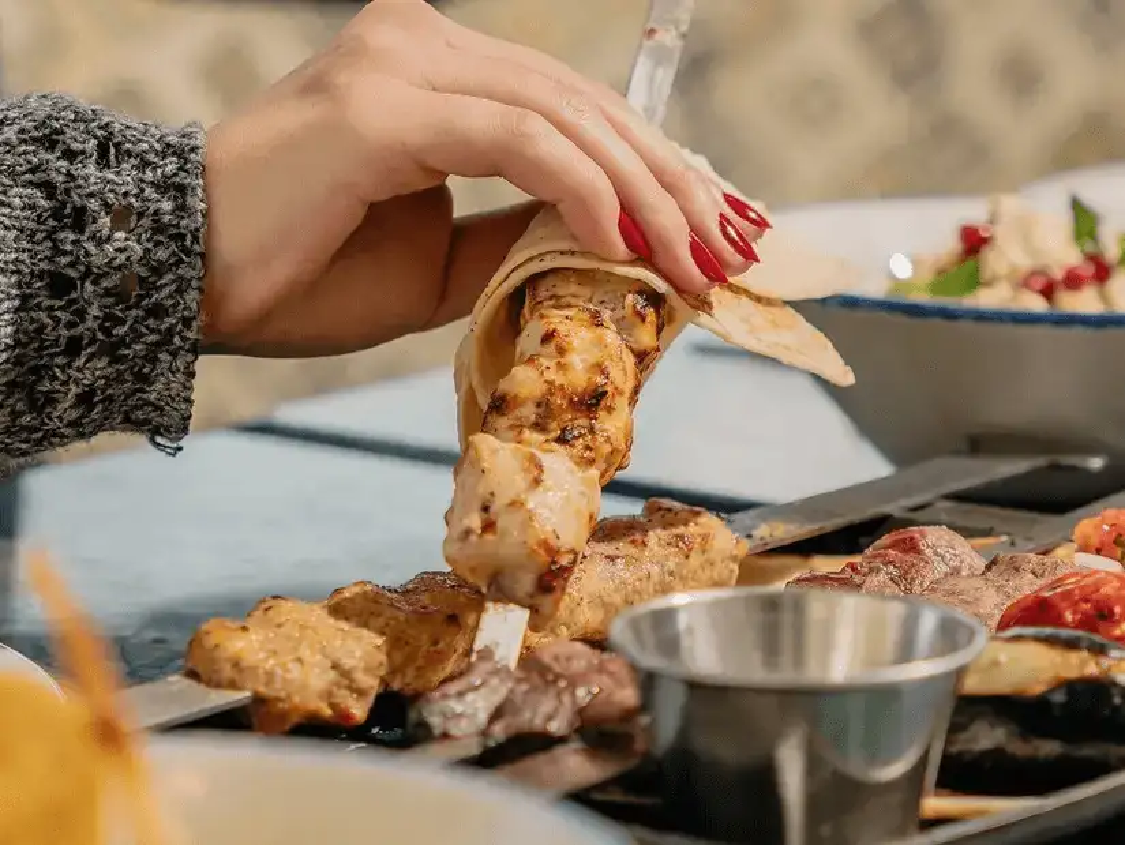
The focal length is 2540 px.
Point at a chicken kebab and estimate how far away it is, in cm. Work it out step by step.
Pixel: (445, 630)
Endpoints: (199, 679), (743, 556)
Size in the image = sqrt((743 - 199)^2 + (679 - 556)^2) = 558 px
Real size ≈ 12.6 cm
Distance from the camera = focal length * real size / size in the image = 2540 * 12.6 / 558 = 57.4 cm
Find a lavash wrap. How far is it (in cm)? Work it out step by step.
Pixel: (711, 311)
Endpoints: (471, 322), (855, 284)
Size in the image = sqrt((855 - 471)^2 + (322 - 284)^2) = 386 px
Real size ≈ 10.2 cm
Distance from the camera = focal length * real size / size in the image = 2540 * 10.2 / 386 = 67.1 cm
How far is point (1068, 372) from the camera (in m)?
0.809
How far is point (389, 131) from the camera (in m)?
0.679
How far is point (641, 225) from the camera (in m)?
0.649
